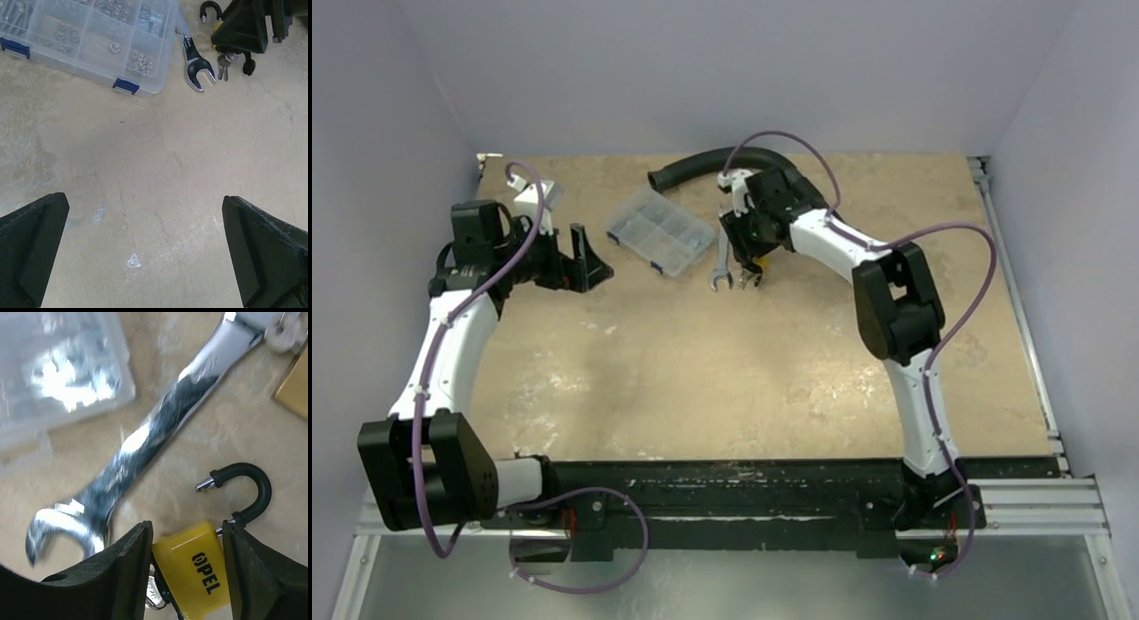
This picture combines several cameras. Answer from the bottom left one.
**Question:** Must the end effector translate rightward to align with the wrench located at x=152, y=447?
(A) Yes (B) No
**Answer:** (B) No

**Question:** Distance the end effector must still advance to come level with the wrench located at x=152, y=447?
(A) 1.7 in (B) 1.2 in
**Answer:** (A) 1.7 in

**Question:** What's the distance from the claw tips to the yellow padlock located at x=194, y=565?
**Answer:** 0.6 in

